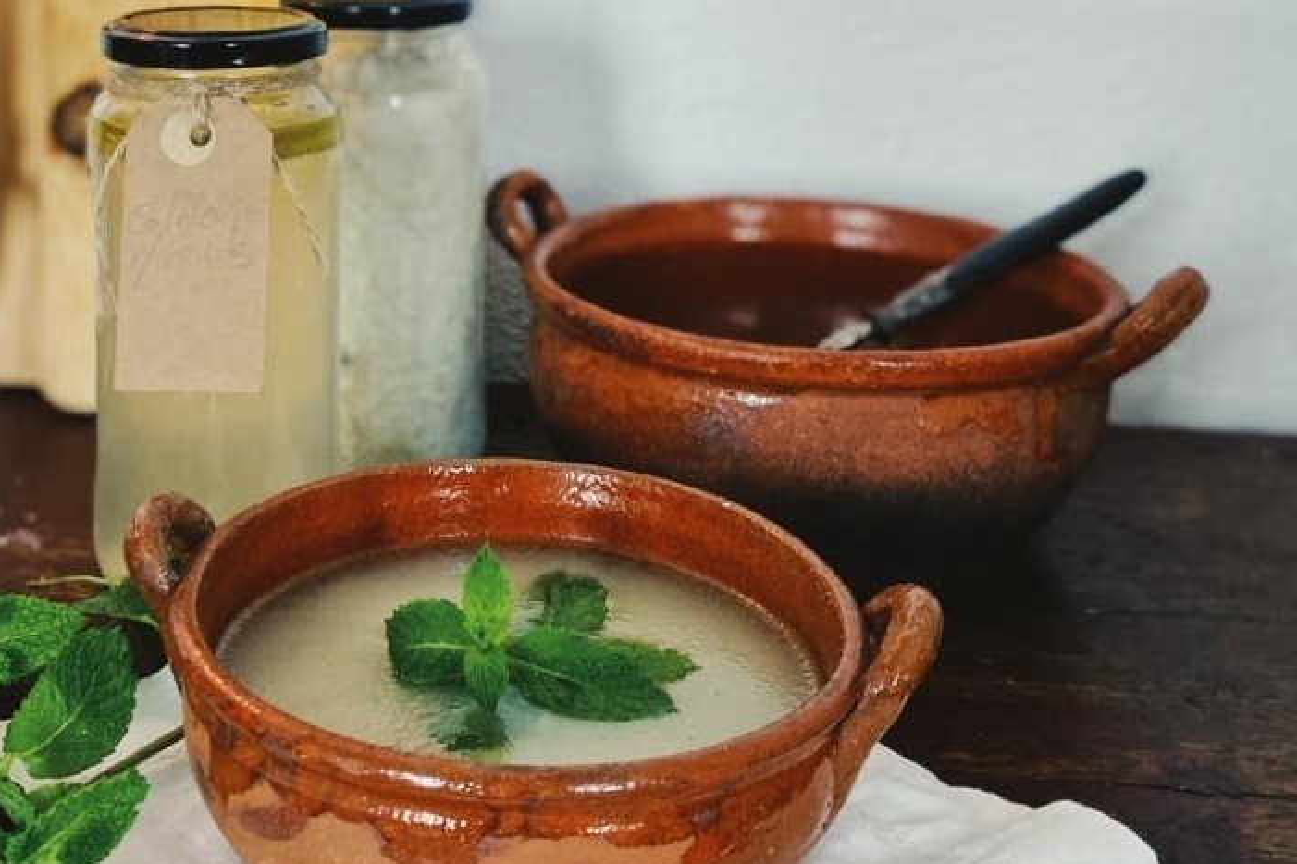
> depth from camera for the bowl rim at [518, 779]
about 62.1 cm
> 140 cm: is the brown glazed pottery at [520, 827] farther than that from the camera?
no
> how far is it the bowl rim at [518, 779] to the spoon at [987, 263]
about 35.0 cm
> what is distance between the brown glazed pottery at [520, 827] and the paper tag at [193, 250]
about 24.3 cm
